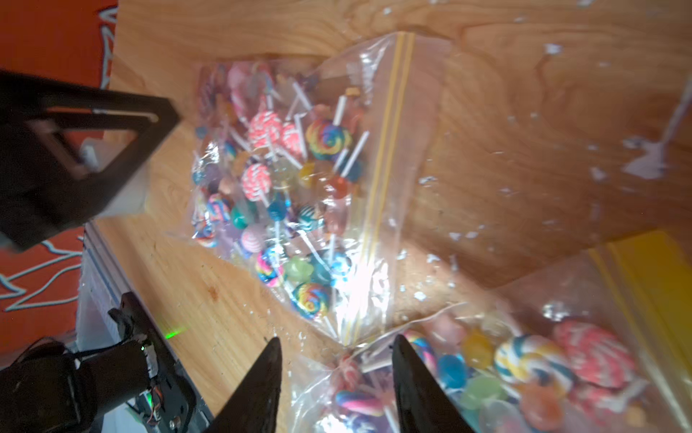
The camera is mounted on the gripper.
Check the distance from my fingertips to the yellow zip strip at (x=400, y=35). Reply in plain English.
My estimate: 0.160 m.
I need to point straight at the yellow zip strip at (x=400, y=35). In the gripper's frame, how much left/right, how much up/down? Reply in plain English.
Aligning the claw with the yellow zip strip at (x=400, y=35) in the end effector's frame takes 0.035 m right and 0.111 m up.
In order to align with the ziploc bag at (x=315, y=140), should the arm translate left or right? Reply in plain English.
Should be left.
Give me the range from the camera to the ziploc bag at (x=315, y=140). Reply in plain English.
The camera is 0.166 m from the ziploc bag at (x=315, y=140).
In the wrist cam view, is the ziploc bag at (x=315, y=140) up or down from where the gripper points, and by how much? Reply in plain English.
Jog 0.054 m up.
